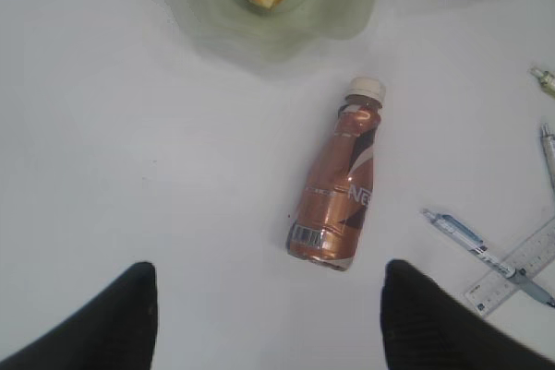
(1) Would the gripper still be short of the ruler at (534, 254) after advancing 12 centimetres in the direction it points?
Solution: Yes
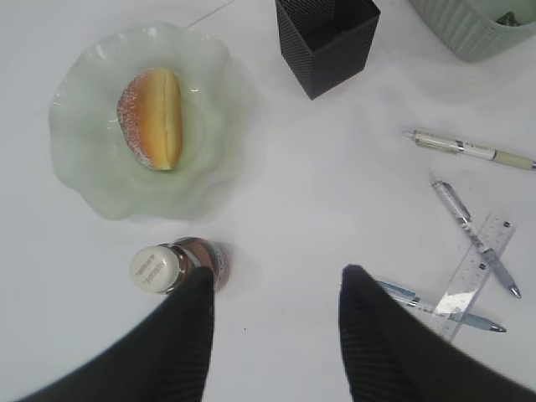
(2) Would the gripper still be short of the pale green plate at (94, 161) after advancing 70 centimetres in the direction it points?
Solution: No
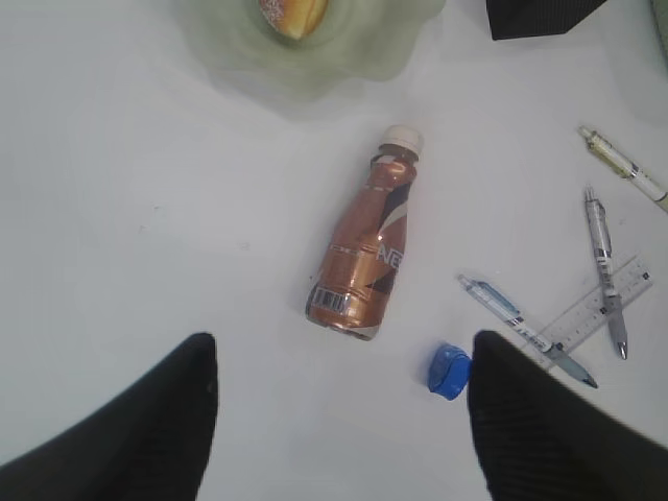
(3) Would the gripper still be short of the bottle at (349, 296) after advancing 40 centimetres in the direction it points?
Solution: No
